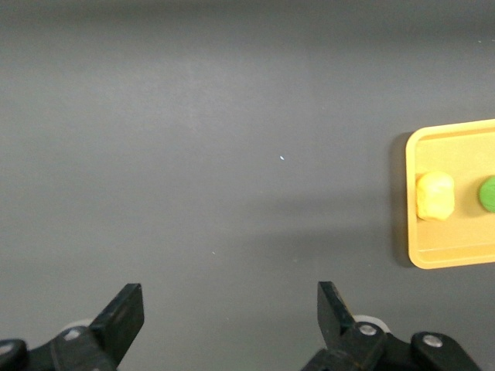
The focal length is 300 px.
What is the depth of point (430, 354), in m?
0.091
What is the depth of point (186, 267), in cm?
58.7
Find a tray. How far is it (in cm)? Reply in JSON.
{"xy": [459, 150], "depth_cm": 54.0}
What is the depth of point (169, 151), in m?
0.548
